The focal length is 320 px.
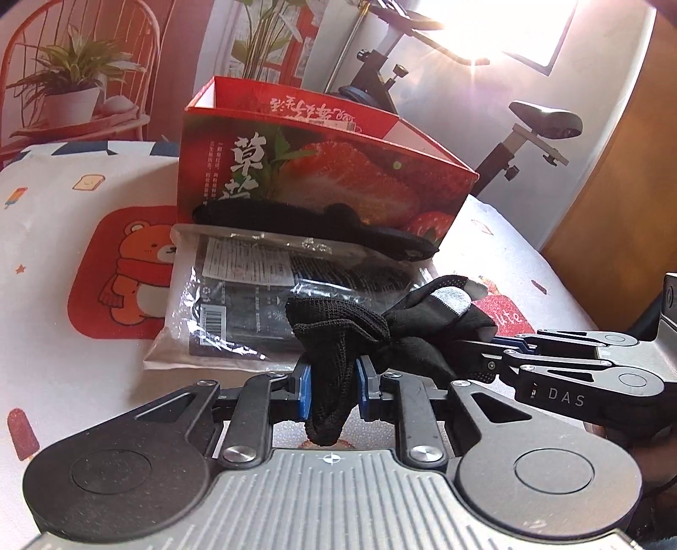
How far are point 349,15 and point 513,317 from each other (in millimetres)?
1531

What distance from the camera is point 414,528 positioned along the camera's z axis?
4.0 cm

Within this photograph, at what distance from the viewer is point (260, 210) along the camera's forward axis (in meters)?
0.266

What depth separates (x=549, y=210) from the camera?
2.847 feet

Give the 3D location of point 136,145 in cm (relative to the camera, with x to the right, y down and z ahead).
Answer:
(-33.4, -24.0, 42.5)

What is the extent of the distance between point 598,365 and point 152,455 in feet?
0.663

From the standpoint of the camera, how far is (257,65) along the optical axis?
737mm

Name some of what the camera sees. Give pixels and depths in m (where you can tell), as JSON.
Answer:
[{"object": "red strawberry box", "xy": [322, 169], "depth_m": 0.275}, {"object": "potted plant", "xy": [72, 85]}, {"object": "exercise bike", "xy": [533, 119], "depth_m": 0.696}, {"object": "bed cover", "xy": [64, 237], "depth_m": 0.231}, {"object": "black glove", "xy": [381, 334], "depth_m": 0.161}]

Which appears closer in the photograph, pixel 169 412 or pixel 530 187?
pixel 169 412

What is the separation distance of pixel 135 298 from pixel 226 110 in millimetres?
168

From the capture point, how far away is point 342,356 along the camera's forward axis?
0.472ft

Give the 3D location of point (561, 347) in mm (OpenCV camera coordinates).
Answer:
(161, 43, 176)

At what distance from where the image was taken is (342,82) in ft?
4.253

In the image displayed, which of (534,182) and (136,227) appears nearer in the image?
(136,227)

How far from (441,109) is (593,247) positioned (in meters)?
0.915

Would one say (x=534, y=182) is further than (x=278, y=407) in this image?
Yes

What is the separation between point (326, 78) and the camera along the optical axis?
4.277ft

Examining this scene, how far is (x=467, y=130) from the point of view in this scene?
3.501 feet
